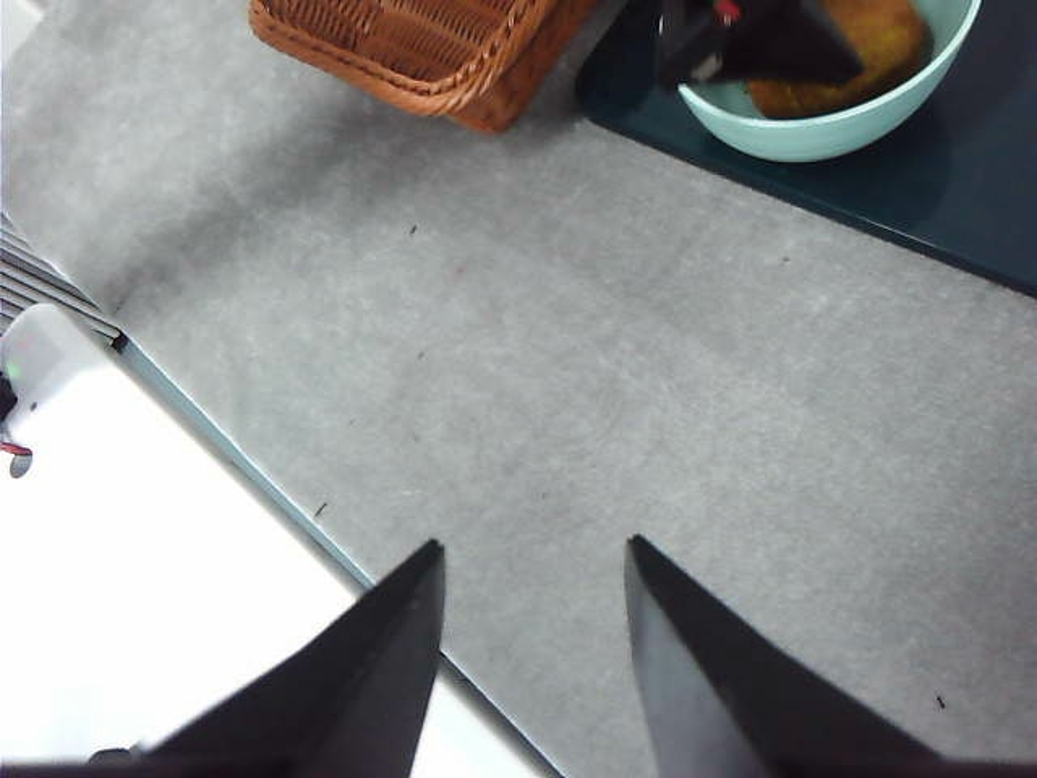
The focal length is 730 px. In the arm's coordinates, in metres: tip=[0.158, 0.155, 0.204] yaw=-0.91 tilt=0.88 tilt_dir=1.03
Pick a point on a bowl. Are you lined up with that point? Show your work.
Bowl: pixel (827, 136)
Going straight down, the gripper lands at: (723, 652)
Offset right in the picture: about 0.067 m
Offset up in the picture: about 0.181 m
Picture right, in the arm's axes = (cos(yaw), sin(yaw)) = (cos(-0.91), sin(-0.91)) = (0.614, -0.790)
Picture up, in the arm's axes = (-sin(yaw), cos(yaw)) = (0.790, 0.614)
Move = offset right * picture right + offset up * picture up = 0.067 * (0.614, -0.790) + 0.181 * (0.790, 0.614) = (0.184, 0.058) m
Goal = tip + move = (0.158, 0.155) + (0.184, 0.058) = (0.342, 0.213) m
Length of the move = sqrt(0.184^2 + 0.058^2) = 0.193 m
Lined up (within 0.02 m)? 0.193 >= 0.02, so no
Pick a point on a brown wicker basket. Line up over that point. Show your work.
Brown wicker basket: pixel (480, 81)
Going straight down, the gripper lands at: (723, 652)
Offset right in the picture: about -0.072 m
Offset up in the picture: about 0.242 m
Picture right, in the arm's axes = (cos(yaw), sin(yaw)) = (cos(-0.91), sin(-0.91)) = (0.614, -0.790)
Picture up, in the arm's axes = (-sin(yaw), cos(yaw)) = (0.790, 0.614)
Move = offset right * picture right + offset up * picture up = -0.072 * (0.614, -0.790) + 0.242 * (0.790, 0.614) = (0.147, 0.205) m
Goal = tip + move = (0.158, 0.155) + (0.147, 0.205) = (0.305, 0.360) m
Length of the move = sqrt(0.147^2 + 0.205^2) = 0.252 m
Lined up to begin with (within 0.02 m)? 0.252 >= 0.02, so no
